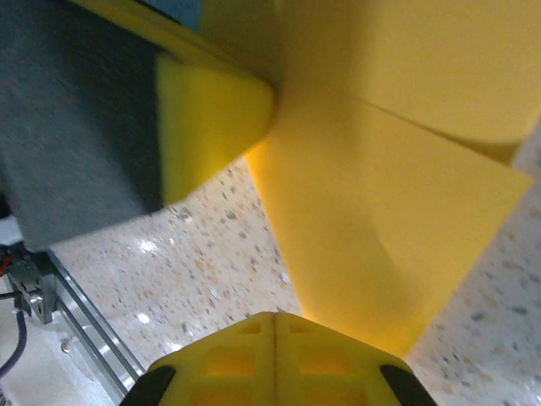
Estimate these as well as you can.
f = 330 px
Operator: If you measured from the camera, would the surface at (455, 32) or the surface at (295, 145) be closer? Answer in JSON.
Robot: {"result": "surface at (455, 32)"}
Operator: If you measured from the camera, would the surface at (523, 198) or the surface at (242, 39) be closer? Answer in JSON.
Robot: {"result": "surface at (523, 198)"}
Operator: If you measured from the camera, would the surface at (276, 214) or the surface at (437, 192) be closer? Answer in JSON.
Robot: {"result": "surface at (437, 192)"}
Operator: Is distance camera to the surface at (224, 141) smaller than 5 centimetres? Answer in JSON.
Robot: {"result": false}
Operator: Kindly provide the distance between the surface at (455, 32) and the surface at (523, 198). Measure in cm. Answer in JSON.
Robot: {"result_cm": 3.6}
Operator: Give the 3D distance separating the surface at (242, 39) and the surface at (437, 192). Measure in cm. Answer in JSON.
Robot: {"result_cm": 7.0}
